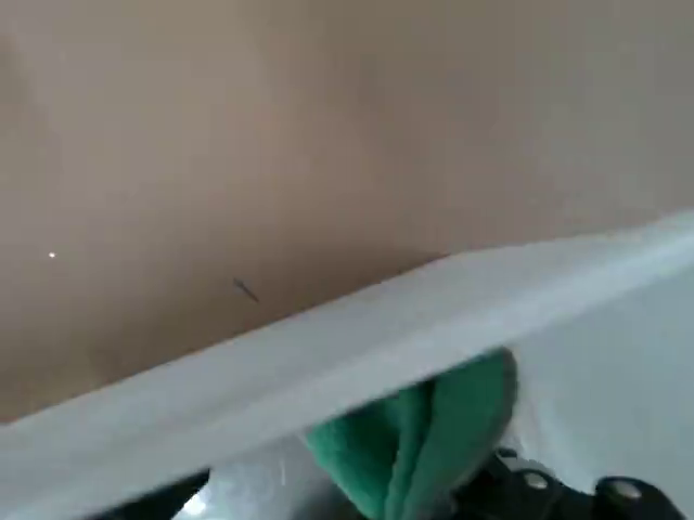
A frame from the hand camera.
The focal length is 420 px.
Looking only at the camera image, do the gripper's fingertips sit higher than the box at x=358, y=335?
No

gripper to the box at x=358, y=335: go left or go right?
Right

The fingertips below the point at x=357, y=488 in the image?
No

